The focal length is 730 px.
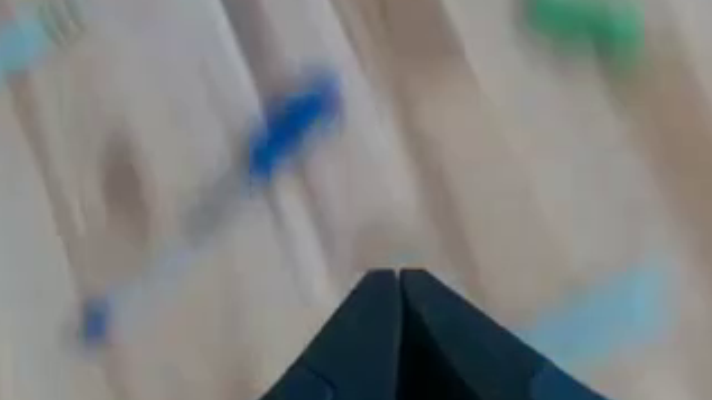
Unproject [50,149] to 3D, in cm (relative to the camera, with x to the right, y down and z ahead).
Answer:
(-12.8, -2.1, 30.0)

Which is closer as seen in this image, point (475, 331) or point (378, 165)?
point (475, 331)

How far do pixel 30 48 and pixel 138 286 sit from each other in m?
0.118

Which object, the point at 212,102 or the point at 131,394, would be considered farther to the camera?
the point at 212,102

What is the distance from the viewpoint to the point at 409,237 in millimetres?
288

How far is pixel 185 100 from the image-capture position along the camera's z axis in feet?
0.997

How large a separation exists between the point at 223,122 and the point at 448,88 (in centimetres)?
9.4

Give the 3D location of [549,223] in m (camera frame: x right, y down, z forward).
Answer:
(0.075, 0.009, 0.288)

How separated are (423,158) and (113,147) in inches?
5.06

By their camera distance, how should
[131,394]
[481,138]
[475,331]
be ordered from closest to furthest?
[475,331], [131,394], [481,138]

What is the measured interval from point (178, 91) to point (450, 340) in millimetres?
247

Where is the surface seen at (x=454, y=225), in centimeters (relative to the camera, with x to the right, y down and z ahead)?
(3.9, 1.0, 28.9)

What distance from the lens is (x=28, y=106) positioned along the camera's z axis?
1.000 ft

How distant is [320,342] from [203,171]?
8.90 inches

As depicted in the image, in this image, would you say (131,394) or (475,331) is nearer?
(475,331)

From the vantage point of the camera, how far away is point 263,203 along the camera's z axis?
0.293m

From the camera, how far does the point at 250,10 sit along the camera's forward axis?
313mm

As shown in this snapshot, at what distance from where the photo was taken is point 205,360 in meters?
0.278

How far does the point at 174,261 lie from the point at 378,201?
0.278 feet

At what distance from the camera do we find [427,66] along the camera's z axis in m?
0.305

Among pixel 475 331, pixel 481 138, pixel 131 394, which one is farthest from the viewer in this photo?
pixel 481 138

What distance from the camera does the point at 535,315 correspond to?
0.280m

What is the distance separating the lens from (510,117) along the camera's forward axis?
0.981ft
